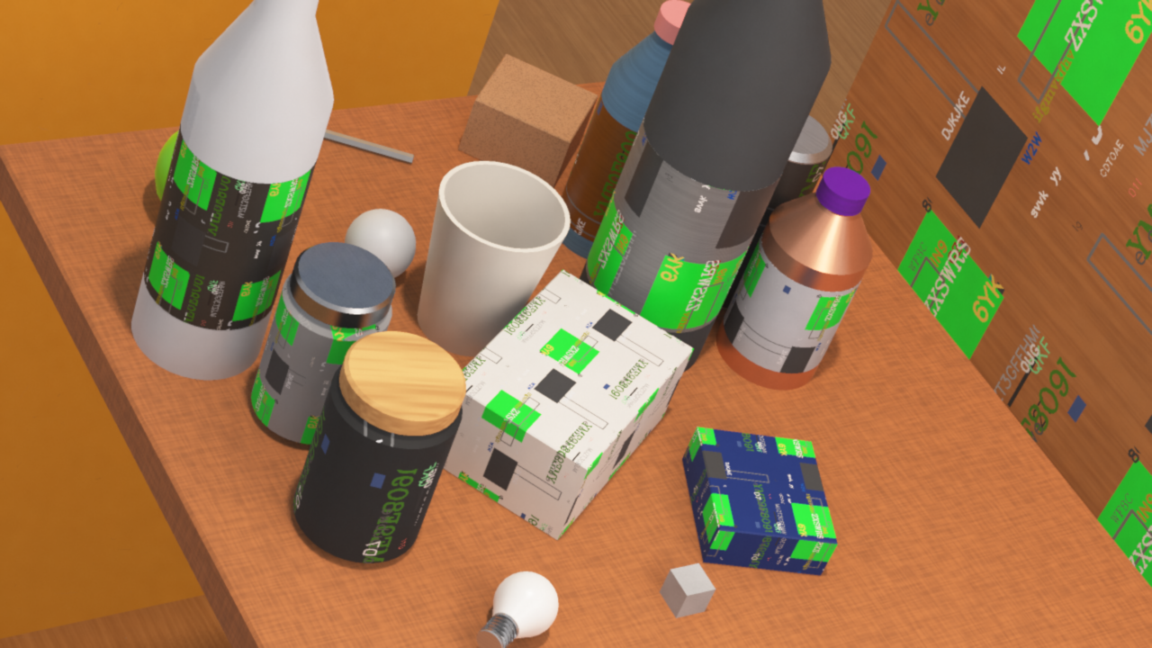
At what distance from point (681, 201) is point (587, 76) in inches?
76.28

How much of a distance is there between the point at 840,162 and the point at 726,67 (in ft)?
1.883

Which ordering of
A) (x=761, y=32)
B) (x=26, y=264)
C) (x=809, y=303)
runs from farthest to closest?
(x=26, y=264), (x=809, y=303), (x=761, y=32)

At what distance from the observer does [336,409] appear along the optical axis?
1.300 meters

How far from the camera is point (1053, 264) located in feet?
5.797

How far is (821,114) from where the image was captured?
3467 mm

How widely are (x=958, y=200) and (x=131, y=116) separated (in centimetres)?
65.6

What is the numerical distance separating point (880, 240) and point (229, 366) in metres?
0.665

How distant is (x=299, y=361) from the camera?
136.6cm

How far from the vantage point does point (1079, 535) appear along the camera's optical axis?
5.097 feet

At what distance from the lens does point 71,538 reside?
7.682 feet

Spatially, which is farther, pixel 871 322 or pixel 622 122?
pixel 871 322

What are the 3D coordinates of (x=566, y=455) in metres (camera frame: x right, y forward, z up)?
(-0.005, 1.380, -0.073)

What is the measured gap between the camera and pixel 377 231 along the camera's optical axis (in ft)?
4.930

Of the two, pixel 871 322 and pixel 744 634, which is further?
pixel 871 322

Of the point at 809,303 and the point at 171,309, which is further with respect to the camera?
the point at 809,303

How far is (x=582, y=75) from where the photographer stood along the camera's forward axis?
3.367 meters

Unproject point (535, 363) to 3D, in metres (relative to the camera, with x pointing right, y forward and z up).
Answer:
(-0.023, 1.428, -0.022)

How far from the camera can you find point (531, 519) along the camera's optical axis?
141.7cm

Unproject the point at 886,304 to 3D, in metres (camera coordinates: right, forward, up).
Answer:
(0.207, 1.667, 0.013)

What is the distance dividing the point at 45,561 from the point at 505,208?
3.279 ft

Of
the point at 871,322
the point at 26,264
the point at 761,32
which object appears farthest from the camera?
the point at 26,264

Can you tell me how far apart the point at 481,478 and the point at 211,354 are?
0.550 feet
